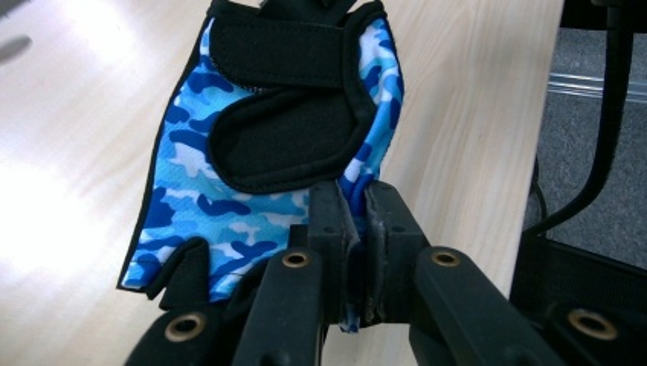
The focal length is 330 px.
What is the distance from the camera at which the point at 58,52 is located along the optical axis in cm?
31.5

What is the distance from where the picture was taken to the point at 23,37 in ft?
1.122

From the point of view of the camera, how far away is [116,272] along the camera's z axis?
17.7cm

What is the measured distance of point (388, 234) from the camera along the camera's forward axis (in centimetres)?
7.5

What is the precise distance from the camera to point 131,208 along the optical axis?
200 mm

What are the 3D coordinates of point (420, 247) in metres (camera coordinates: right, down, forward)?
(0.022, 0.015, 0.075)

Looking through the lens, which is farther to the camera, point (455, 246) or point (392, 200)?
point (455, 246)

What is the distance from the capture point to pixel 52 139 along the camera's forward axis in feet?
0.810

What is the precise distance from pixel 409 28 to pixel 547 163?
78.6 centimetres

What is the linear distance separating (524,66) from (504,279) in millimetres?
143

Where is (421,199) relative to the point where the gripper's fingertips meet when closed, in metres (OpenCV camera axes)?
(0.042, 0.001, 0.059)

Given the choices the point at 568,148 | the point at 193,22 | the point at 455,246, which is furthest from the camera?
the point at 568,148

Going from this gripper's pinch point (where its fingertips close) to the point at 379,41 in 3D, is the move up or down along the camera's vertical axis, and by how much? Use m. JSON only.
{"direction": "up", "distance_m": 0.049}

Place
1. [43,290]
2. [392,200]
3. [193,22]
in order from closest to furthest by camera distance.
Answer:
[392,200] → [43,290] → [193,22]

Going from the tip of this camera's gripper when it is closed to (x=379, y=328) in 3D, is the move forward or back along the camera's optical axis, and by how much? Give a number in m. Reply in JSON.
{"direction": "forward", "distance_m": 0.029}

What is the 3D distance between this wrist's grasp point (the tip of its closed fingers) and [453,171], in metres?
0.090

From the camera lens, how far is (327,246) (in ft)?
0.244

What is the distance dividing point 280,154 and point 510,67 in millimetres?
188

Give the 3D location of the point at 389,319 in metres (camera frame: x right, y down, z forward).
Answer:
(0.015, 0.032, 0.077)

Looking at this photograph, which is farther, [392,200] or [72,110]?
[72,110]

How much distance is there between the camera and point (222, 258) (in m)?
0.096

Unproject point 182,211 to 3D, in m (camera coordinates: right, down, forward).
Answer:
(-0.042, 0.008, 0.097)

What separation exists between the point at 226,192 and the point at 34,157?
0.232m

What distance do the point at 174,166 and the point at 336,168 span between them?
5.4cm

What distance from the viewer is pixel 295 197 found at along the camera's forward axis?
0.341 feet

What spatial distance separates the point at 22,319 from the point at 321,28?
208mm

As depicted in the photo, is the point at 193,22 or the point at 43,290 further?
the point at 193,22
